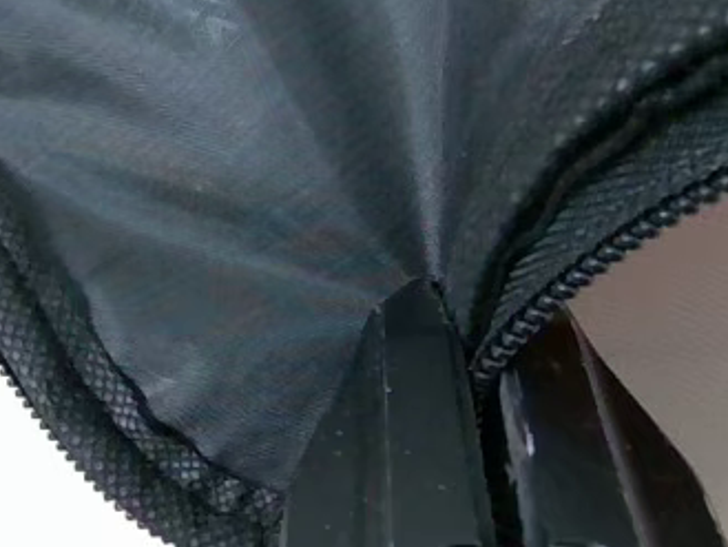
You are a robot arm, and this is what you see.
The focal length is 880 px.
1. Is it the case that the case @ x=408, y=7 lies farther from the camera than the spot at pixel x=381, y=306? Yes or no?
Yes
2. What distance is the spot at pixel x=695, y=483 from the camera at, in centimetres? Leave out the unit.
6.6
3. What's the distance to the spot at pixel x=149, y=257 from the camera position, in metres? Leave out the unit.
0.112
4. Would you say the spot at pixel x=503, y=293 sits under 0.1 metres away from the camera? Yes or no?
Yes
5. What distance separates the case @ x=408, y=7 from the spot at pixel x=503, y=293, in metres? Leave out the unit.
0.051
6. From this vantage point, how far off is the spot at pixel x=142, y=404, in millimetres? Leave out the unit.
105
